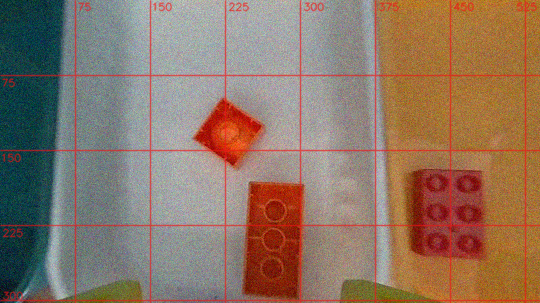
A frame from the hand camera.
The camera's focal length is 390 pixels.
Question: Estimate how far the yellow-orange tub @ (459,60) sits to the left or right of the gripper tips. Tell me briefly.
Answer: Roughly 13.5 cm to the right for the yellow-orange tub @ (459,60).

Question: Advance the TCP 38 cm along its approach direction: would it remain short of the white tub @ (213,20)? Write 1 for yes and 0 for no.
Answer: 0

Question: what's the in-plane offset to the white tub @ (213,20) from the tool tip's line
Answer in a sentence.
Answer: Translate 1.7 cm to the left and 3.6 cm up.

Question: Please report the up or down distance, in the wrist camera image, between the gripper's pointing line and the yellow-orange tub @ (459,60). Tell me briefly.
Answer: 1.8 cm up in the wrist view.

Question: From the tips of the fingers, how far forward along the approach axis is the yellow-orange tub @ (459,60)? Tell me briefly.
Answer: Roughly 17.1 cm ahead of the tips.

